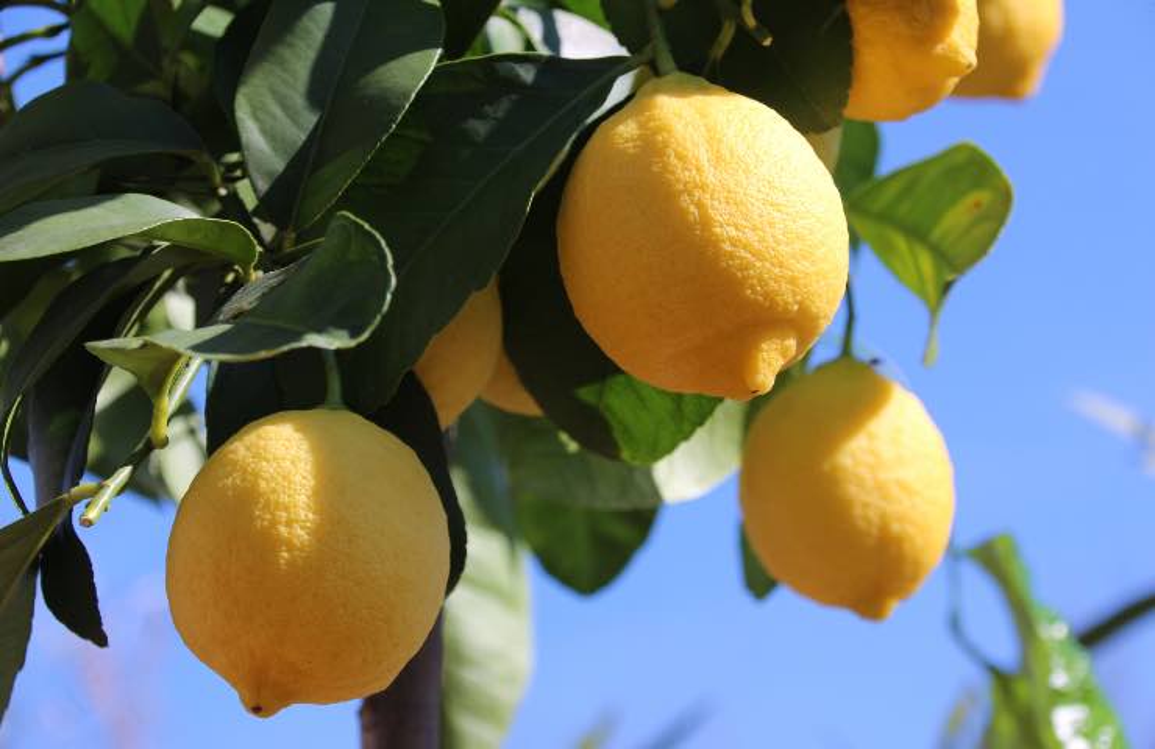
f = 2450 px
Is the stem at (849, 322) nearer the camera than the dark green leaf at (462, 189), or is it the reverse?
The dark green leaf.
Please give distance of the stem at (849, 322) from the dark green leaf at (462, 189).
About 19.8 centimeters.
